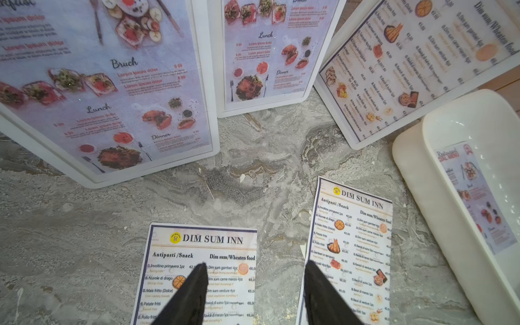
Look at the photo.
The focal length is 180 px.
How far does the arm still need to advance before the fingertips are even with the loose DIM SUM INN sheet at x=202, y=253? Roughly 98mm.
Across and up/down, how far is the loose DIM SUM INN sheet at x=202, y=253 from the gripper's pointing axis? Left 67mm, then down 110mm.
